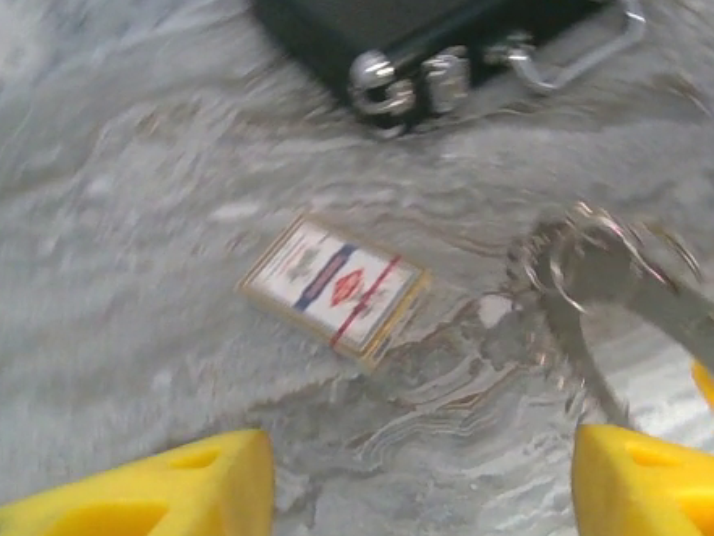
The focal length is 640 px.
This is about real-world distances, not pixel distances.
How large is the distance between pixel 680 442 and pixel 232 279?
249 mm

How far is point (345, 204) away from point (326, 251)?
0.052m

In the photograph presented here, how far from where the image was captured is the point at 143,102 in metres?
0.499

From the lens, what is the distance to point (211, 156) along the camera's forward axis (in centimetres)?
44.4

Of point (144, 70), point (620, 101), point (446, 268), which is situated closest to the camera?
point (446, 268)

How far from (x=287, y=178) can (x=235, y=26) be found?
7.79 inches

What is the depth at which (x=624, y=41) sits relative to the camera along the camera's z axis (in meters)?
0.406

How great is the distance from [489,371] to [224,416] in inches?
5.26

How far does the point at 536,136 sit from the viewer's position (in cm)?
38.7

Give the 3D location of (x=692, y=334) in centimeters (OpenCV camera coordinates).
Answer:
(7.6, 1.5, 13.9)

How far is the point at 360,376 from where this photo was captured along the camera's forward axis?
0.323 meters

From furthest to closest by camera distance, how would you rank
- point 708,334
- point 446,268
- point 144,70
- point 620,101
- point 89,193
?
1. point 144,70
2. point 89,193
3. point 620,101
4. point 446,268
5. point 708,334

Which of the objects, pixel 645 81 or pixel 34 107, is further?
pixel 34 107

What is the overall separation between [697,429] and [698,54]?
0.260 metres

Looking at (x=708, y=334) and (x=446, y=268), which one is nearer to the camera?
(x=708, y=334)

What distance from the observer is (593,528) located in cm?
8.5

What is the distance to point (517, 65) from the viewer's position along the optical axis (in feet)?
1.285

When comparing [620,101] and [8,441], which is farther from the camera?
[620,101]

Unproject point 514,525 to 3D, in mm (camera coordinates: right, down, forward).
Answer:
(66, 107, 267)

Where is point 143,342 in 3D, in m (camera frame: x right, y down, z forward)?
(-0.118, 0.041, 0.366)

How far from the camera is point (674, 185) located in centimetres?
34.2

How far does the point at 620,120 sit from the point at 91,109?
0.397m

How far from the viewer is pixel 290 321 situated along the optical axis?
33.0cm
